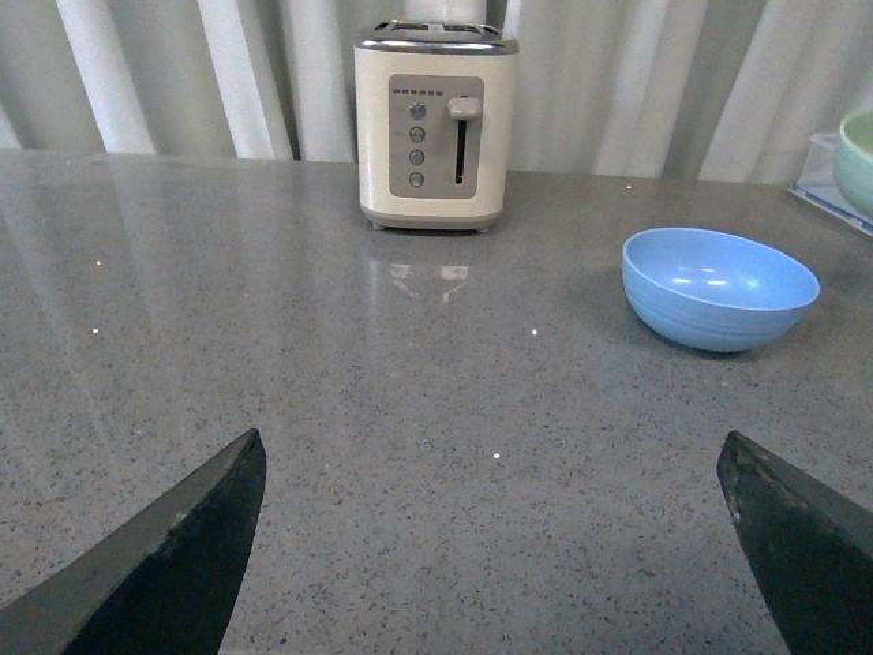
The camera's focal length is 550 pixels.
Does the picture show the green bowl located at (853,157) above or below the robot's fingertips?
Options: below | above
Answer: above
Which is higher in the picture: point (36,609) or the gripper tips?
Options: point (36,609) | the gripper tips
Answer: the gripper tips
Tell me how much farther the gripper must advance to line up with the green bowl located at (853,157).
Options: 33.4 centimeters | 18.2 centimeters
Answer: 33.4 centimeters
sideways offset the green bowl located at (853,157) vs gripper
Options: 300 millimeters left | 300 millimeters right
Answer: 300 millimeters right
